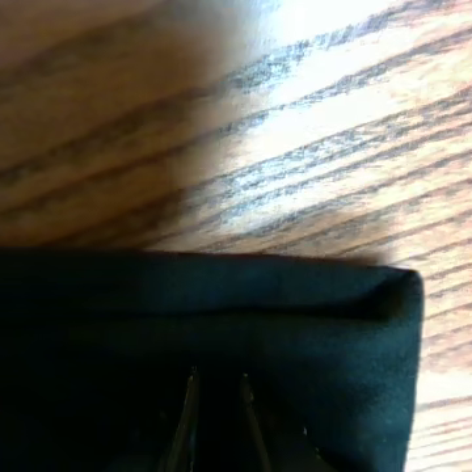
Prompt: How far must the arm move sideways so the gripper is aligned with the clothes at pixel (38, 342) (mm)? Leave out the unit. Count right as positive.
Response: -41

